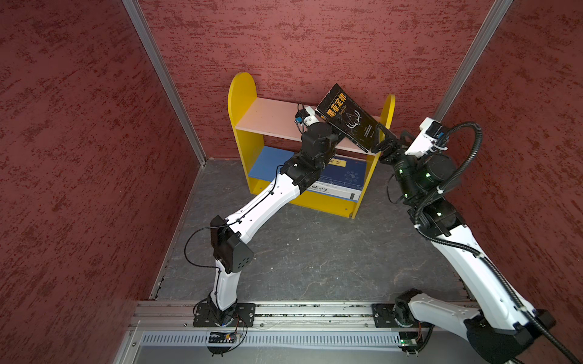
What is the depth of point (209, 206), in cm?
104.4
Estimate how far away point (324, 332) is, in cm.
72.5
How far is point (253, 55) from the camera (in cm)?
85.2
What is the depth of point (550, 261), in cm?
59.0
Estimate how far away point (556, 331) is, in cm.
57.8
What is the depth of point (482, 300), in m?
0.420
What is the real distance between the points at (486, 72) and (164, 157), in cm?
129.9
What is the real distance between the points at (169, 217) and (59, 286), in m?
0.454
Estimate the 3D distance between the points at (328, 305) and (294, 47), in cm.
95.6
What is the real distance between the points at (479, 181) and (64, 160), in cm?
127.5
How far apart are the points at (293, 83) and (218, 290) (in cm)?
80.9
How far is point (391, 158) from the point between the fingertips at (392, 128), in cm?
10.4
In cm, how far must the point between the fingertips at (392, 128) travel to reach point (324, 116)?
19.7
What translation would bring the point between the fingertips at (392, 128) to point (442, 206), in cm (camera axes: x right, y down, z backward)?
5.5, 19.8, 12.4
